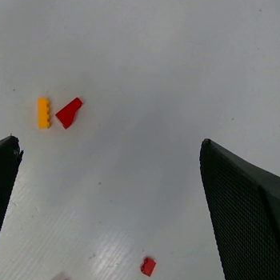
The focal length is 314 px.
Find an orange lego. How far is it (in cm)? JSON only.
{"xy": [43, 112], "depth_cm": 33.6}
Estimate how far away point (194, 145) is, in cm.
37.8
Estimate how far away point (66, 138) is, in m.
0.350
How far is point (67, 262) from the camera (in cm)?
32.6
